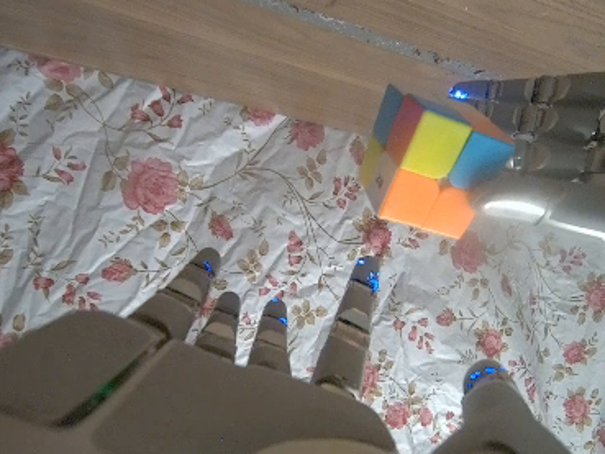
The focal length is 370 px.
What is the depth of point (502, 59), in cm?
38.9
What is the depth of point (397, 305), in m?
0.668
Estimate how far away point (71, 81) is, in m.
0.516
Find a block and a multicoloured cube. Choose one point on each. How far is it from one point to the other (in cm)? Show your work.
Block: pixel (451, 217), depth ≈ 18.1 cm
Multicoloured cube: pixel (440, 148), depth ≈ 16.3 cm
Offset in the image plane ≈ 2.8 cm
Depth offset = 18.1 − 16.3 = 1.8 cm
Distance = √(offset in the image plane² + depth offset²) = √(2.8² + 1.8²) = 3.3 cm
